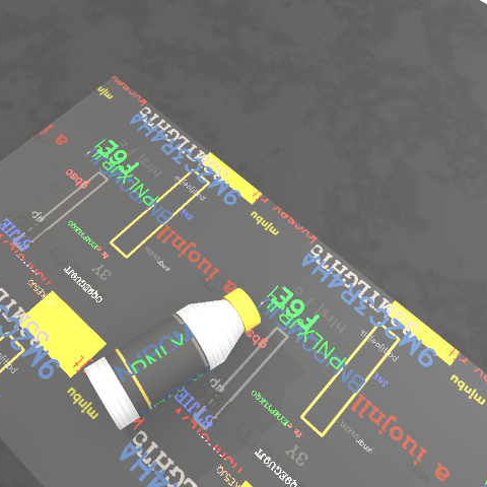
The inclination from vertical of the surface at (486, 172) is 90 degrees.
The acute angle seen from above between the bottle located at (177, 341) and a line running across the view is 35 degrees.
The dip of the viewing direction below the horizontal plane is 64 degrees.
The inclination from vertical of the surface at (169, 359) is 72 degrees.
